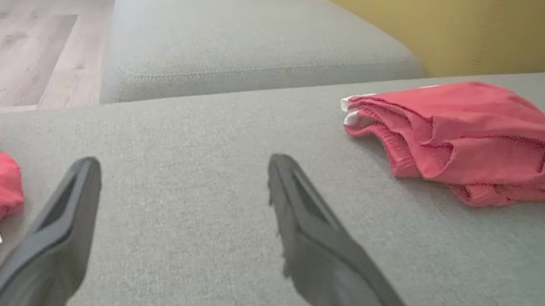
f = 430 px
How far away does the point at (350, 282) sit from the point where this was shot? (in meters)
0.076 metres
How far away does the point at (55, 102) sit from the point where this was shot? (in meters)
1.265 metres
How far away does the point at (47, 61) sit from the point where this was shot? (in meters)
1.586 metres
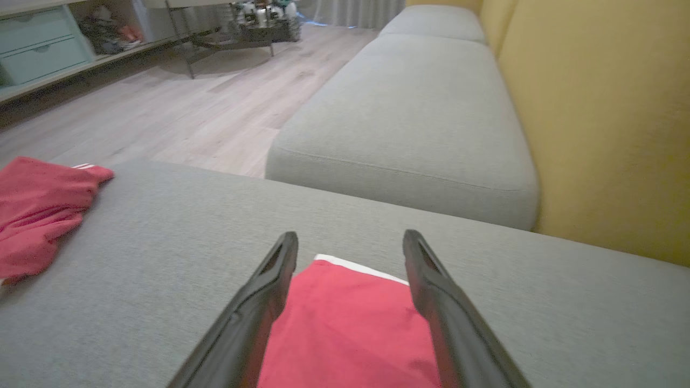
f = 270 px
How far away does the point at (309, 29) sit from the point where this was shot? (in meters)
3.008 metres
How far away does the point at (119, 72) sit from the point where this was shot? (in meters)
1.999 metres
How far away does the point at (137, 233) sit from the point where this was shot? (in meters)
0.313 metres
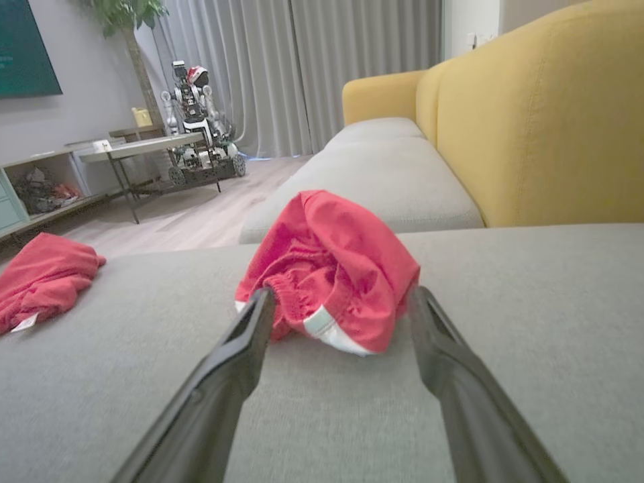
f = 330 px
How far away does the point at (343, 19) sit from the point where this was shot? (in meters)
3.457 metres
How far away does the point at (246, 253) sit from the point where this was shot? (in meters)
0.536 metres
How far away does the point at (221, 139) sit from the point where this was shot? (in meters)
3.237 metres
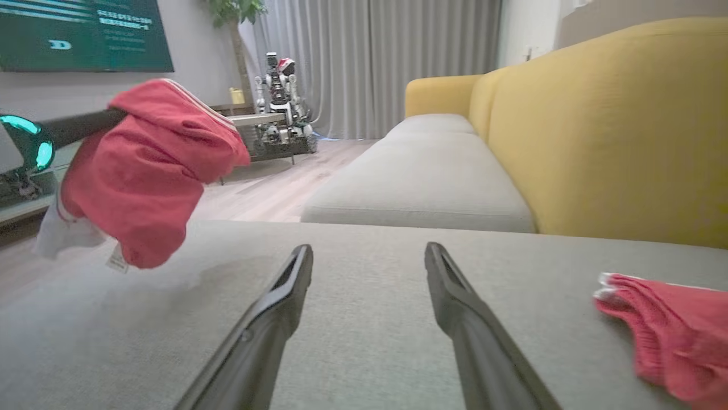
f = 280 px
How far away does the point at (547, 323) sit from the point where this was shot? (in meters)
0.251 metres
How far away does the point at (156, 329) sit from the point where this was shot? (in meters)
0.283 metres
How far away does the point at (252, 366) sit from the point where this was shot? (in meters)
0.065 metres
